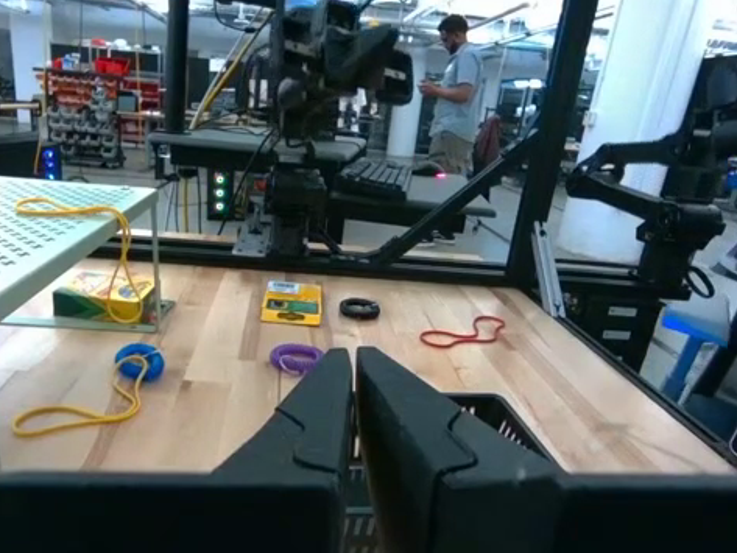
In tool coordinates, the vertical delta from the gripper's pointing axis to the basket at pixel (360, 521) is 0.156 meters down.
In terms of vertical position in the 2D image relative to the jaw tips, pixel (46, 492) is further down.
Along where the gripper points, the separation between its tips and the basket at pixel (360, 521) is 0.109 meters.
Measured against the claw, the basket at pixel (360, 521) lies right.
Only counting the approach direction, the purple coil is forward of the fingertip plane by 0.354 meters.
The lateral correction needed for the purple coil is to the left.
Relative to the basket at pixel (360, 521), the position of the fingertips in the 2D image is higher.
